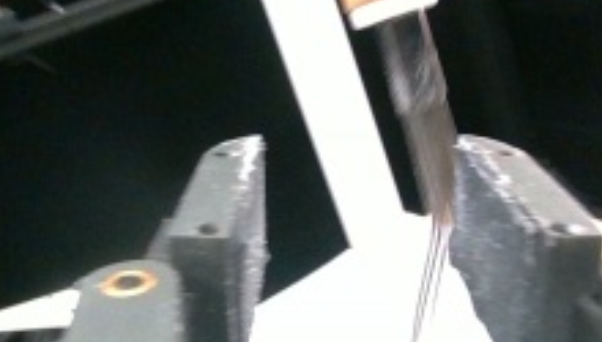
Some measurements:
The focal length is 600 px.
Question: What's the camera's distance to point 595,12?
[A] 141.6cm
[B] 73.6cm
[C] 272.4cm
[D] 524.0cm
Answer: A

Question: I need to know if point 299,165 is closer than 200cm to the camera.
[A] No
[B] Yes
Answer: B

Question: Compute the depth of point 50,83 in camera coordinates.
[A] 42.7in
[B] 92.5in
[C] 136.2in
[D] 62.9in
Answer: A

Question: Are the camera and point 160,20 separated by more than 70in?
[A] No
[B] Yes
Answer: A

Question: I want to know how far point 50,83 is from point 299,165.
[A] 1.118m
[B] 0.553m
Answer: B

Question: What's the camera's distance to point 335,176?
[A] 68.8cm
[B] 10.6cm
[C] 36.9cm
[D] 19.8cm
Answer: D

